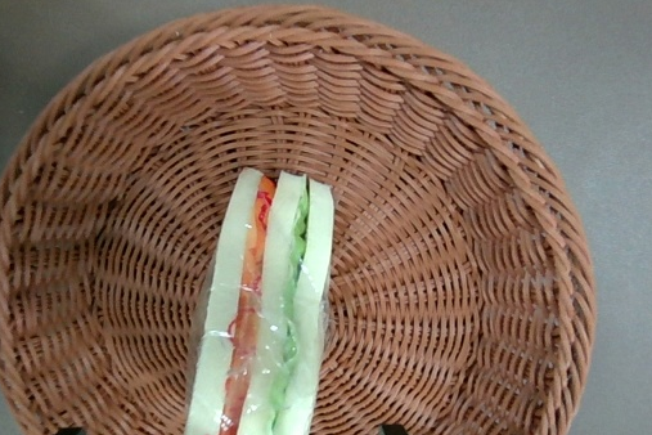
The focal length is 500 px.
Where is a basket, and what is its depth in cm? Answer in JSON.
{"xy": [462, 299], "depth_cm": 26.8}
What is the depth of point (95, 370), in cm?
29.5
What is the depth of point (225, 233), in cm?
22.0
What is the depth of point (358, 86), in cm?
22.5
